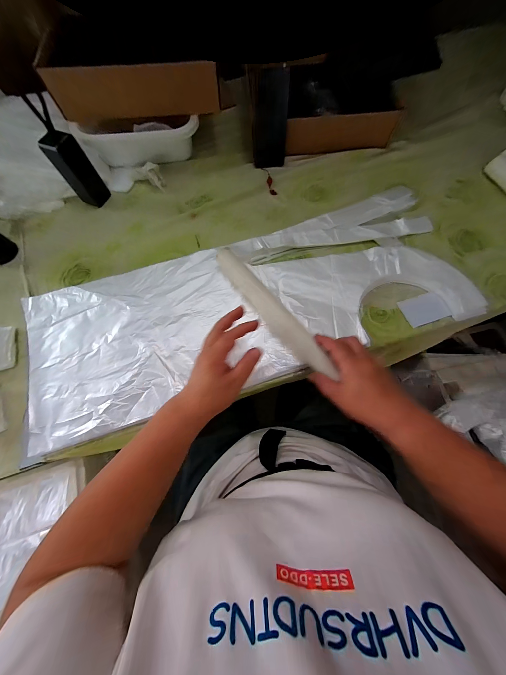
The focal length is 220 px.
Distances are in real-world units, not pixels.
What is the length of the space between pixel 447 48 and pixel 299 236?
2.418 feet

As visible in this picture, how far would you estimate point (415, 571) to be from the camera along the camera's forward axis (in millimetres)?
162

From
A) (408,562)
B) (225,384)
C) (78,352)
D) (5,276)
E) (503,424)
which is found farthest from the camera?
(503,424)

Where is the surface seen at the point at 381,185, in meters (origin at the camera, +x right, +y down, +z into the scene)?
(0.341, -0.403, 0.572)

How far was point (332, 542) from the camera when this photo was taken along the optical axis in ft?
0.63

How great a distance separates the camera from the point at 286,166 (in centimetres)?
56.4

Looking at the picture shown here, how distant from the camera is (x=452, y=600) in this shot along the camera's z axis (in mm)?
147

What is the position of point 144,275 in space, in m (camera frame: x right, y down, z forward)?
(-0.232, -0.131, 0.461)

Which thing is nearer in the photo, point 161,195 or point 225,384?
point 225,384

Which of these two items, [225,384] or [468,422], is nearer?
[225,384]

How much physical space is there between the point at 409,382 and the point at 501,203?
592 millimetres

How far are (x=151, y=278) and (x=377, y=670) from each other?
0.54m

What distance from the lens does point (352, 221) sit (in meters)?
0.50

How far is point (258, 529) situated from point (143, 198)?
0.69m

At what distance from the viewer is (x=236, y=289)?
0.44 meters

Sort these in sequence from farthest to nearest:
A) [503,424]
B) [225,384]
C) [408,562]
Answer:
1. [503,424]
2. [225,384]
3. [408,562]

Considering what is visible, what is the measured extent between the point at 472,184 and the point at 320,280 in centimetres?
49.9

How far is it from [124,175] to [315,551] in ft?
2.68

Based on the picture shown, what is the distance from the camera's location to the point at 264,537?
0.658ft

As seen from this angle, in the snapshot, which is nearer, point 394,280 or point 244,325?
point 244,325

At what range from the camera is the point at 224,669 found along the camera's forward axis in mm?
134

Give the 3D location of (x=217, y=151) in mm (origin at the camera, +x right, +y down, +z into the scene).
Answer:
(-98, -521, 606)

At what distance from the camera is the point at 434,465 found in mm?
261
